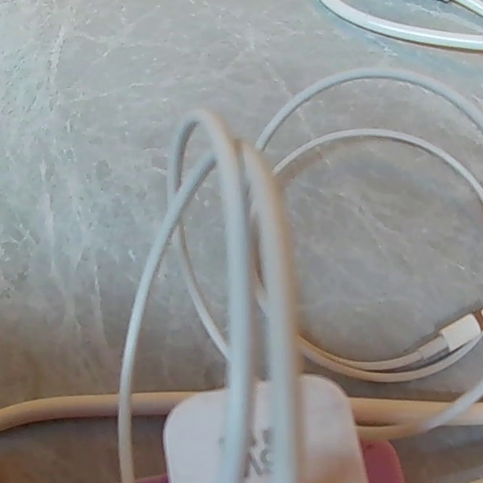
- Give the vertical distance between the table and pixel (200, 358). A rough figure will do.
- Approx. 0 cm
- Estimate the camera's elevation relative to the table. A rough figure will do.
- Approx. 16 cm
